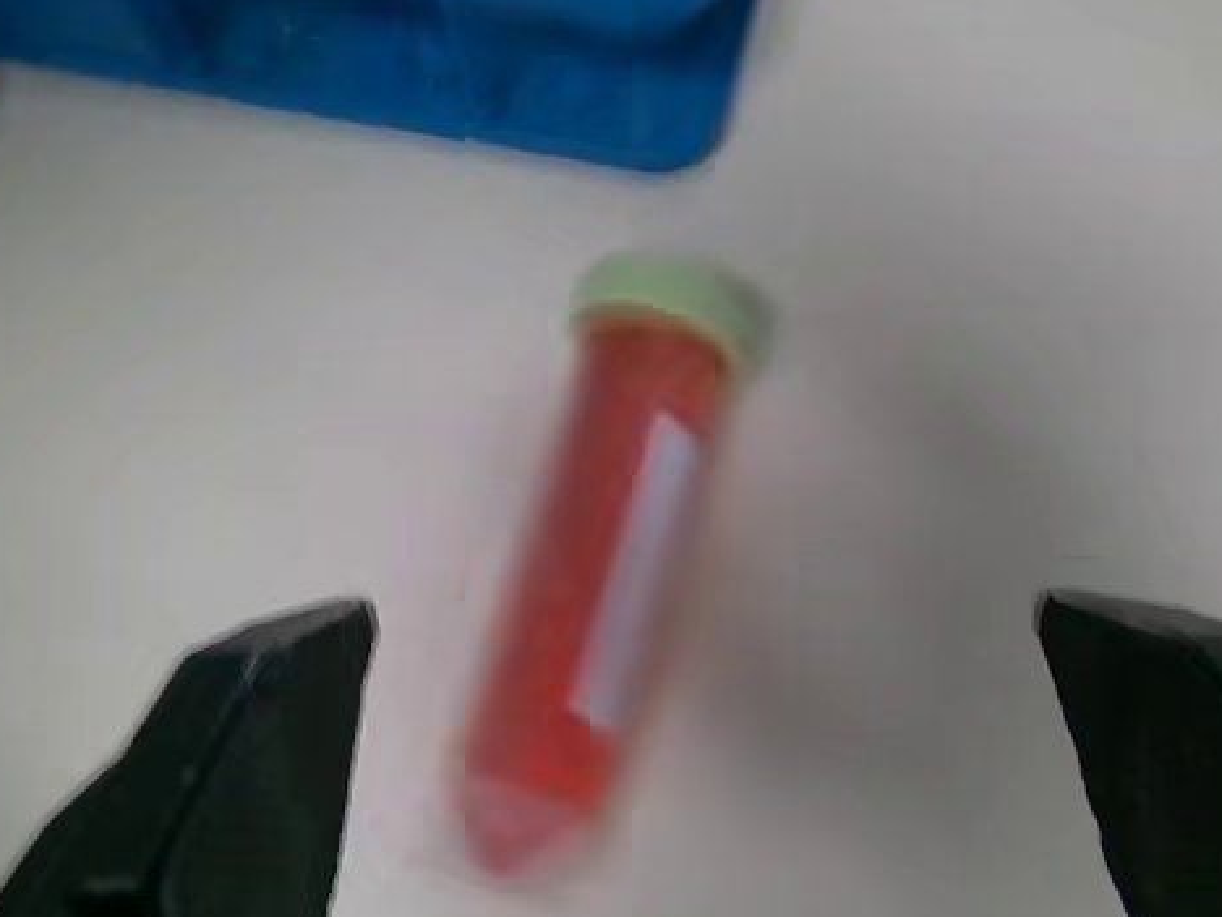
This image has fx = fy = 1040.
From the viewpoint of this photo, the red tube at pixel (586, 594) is 17.7 cm away.
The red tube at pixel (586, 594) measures 2.8 cm across.
